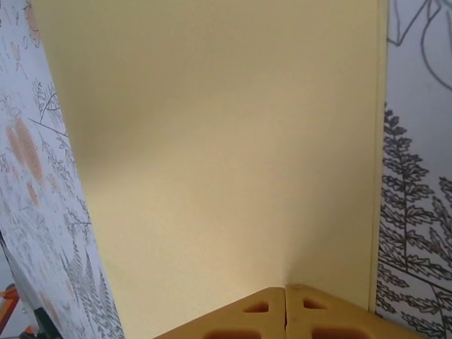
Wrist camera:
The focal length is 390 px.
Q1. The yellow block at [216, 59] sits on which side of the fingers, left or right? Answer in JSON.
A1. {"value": "left"}

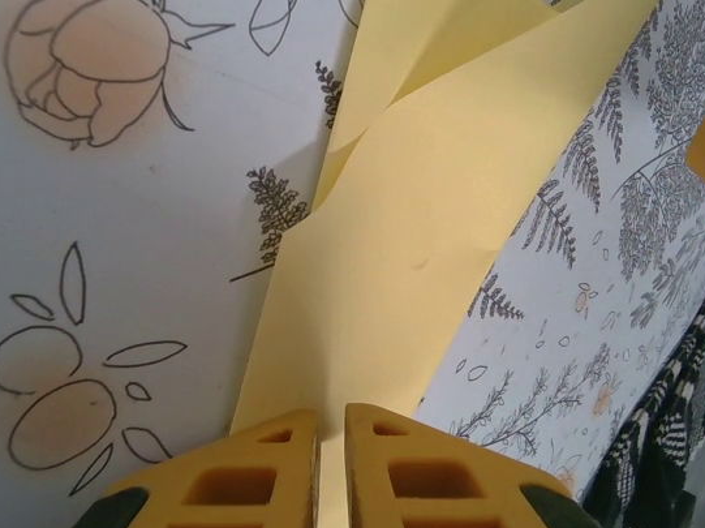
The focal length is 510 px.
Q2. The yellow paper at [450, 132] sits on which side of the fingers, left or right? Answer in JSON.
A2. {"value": "right"}

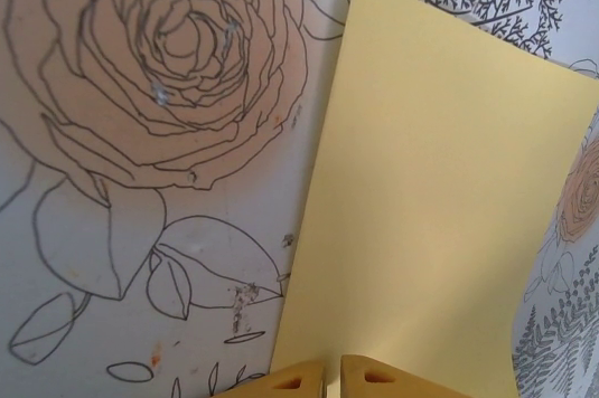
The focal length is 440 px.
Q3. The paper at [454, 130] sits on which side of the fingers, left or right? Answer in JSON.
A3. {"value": "right"}

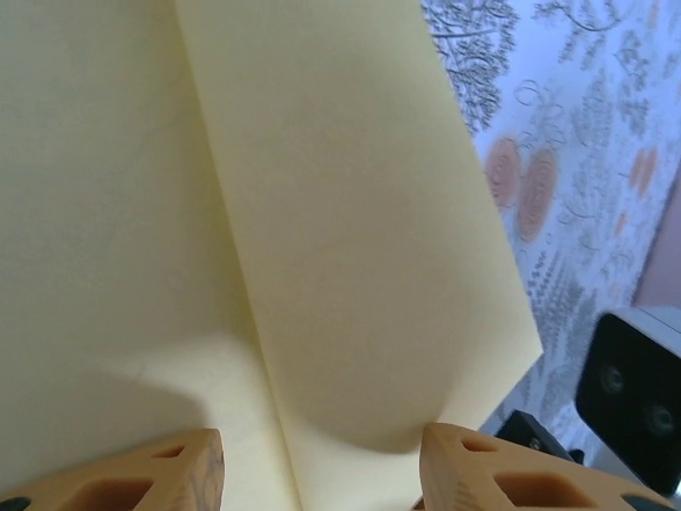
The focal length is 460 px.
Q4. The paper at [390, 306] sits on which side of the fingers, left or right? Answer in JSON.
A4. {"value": "right"}

